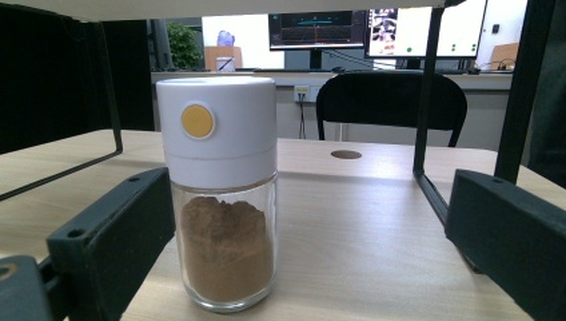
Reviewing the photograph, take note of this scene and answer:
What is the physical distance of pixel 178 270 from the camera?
204 millimetres

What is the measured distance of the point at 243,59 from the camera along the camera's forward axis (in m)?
4.610

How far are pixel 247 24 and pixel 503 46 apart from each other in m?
3.568

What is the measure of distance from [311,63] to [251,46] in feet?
9.619

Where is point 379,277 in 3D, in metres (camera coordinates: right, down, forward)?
(0.067, 0.081, 0.197)

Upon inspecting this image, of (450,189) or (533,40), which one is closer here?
(533,40)

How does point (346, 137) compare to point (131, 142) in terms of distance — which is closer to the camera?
point (131, 142)

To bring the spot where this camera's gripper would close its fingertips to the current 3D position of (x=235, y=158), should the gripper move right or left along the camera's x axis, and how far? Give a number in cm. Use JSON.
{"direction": "left", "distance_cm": 3.0}

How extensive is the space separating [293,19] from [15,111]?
1.471 metres

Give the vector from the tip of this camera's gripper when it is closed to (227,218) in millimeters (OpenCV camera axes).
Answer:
(-36, 23, 33)

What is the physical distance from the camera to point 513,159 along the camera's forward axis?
0.174 metres

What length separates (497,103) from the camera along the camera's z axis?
4.535 feet

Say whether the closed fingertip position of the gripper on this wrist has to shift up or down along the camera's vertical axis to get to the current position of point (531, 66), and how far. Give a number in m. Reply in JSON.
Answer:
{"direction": "up", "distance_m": 0.059}

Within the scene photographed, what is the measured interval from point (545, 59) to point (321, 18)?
3.633 feet

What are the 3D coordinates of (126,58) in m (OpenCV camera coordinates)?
(-0.712, -0.462, 1.314)

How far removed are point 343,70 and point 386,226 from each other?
1431 mm

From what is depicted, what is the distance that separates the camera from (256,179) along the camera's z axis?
0.472 ft

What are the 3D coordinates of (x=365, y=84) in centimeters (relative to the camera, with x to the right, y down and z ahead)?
(24.4, -21.9, 85.3)

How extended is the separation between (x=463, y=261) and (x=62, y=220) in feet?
1.138

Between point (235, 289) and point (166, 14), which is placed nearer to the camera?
point (235, 289)

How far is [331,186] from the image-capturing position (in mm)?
348

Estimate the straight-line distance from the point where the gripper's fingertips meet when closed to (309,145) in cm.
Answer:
42.2

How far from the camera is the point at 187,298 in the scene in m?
0.179

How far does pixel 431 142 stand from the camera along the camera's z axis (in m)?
1.431

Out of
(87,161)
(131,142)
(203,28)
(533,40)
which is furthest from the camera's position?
(203,28)

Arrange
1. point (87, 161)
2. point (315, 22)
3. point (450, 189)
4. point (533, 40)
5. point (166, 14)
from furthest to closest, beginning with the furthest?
1. point (315, 22)
2. point (87, 161)
3. point (166, 14)
4. point (450, 189)
5. point (533, 40)

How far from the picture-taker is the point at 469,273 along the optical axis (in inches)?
7.88
